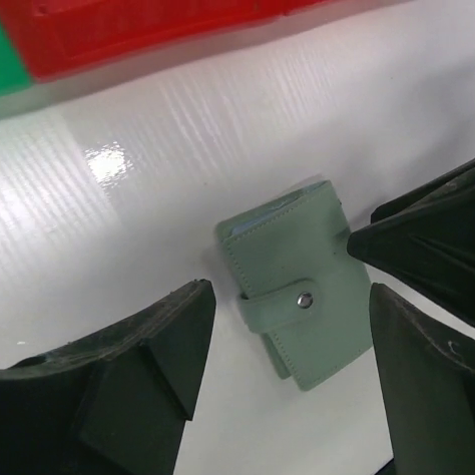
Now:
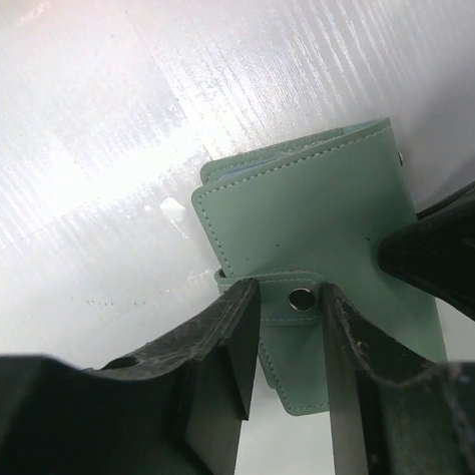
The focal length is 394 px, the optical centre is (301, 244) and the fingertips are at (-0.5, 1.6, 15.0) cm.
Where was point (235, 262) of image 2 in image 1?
[256, 286]
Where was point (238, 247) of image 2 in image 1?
[257, 275]
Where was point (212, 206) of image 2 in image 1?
[238, 249]
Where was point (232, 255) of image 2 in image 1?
[253, 281]
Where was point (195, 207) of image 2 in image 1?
[224, 253]
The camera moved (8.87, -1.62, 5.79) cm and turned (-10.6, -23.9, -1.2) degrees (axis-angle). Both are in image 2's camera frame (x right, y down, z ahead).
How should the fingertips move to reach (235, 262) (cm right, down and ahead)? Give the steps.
In image 1: (256, 286)
Lens distortion: small
Corrected for the turn = (256, 286) rotated by (10.6, 23.9, 1.2) degrees = (425, 213)
Disparity in x = 425 − 235 = 190 px
Pixels from centre = 425 − 301 = 124 px
Depth = (focal length × move right − pixels from centre × move ahead) ÷ disparity = (394 × 8.87 − 124 × 5.79) ÷ 190 = (3494.78 − 717.96) ÷ 190 = 2776.82 ÷ 190 = 14.6 cm
Right of the camera = (x − centre x) × depth ÷ focal length = (235 − 301) × 14.6 ÷ 394 = -2.4 cm
Down from the camera = (y − centre y) × depth ÷ focal length = (262 − 244) × 14.6 ÷ 394 = 0.7 cm
Offset = (right, down, depth) − fingertips = (-2.4, 0.7, 14.6) − (-0.5, 1.6, 15.0) = (-1.9, -0.9, -0.4) cm
Would the fingertips close on that exact spot? maybe
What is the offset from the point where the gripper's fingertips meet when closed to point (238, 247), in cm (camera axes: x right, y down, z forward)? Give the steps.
In image 1: (257, 275)
Lens distortion: small
Corrected for the turn = (257, 275) rotated by (10.6, 23.9, 1.2) degrees = (426, 201)
Disparity in x = 426 − 238 = 188 px
Pixels from centre = 426 − 301 = 125 px
Depth = (focal length × move right − pixels from centre × move ahead) ÷ disparity = (394 × 8.87 − 125 × 5.79) ÷ 188 = (3494.78 − 723.75) ÷ 188 = 2771.03 ÷ 188 = 14.7 cm
Right of the camera = (x − centre x) × depth ÷ focal length = (238 − 301) × 14.7 ÷ 394 = -2.4 cm
Down from the camera = (y − centre y) × depth ÷ focal length = (247 − 244) × 14.7 ÷ 394 = 0.1 cm
Offset = (right, down, depth) − fingertips = (-2.4, 0.1, 14.7) − (-0.5, 1.6, 15.0) = (-1.9, -1.5, -0.3) cm
Would the fingertips close on that exact spot? maybe
